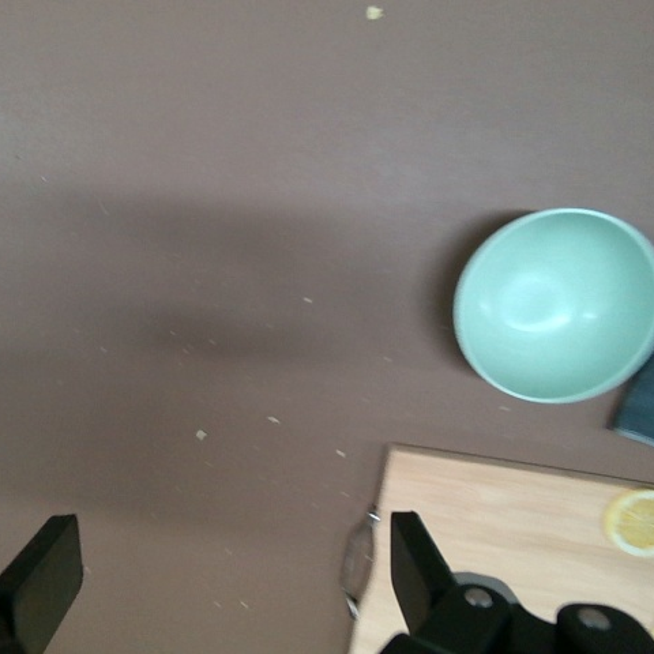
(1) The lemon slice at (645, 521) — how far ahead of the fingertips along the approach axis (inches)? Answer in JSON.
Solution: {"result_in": 9.4}
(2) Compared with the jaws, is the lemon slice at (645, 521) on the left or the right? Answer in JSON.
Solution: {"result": "right"}
